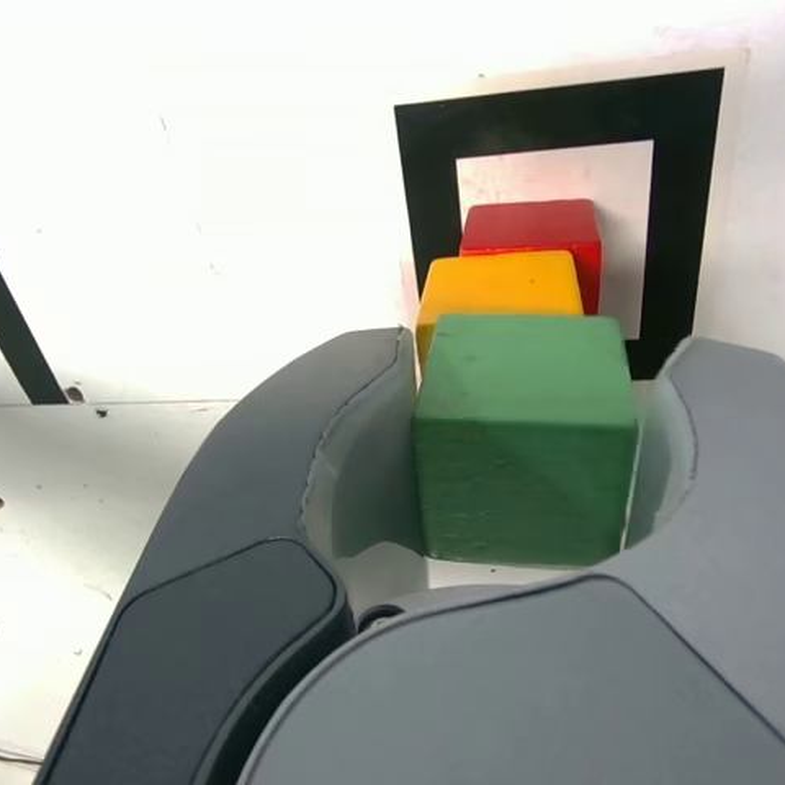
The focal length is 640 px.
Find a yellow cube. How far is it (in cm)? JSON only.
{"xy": [535, 282], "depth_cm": 16.3}
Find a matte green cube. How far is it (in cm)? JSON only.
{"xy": [525, 412], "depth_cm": 11.1}
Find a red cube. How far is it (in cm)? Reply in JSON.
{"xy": [561, 224], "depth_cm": 19.0}
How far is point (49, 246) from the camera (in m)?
0.246
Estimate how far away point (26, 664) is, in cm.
43.6
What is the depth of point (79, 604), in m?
0.383
